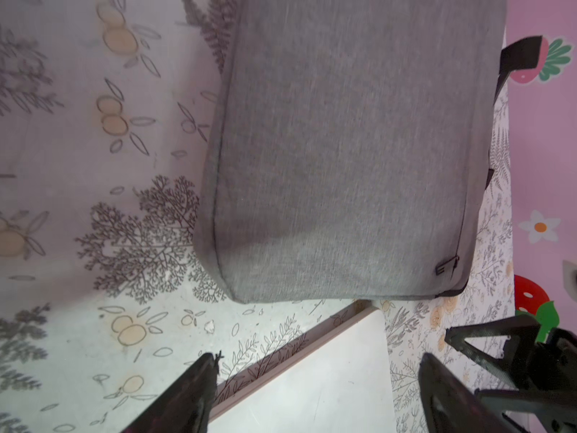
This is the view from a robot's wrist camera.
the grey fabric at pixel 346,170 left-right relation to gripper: right
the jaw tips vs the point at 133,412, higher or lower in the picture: higher
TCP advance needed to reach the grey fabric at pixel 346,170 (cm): 8.2
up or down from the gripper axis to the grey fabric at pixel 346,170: up
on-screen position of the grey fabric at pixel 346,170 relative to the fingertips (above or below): above
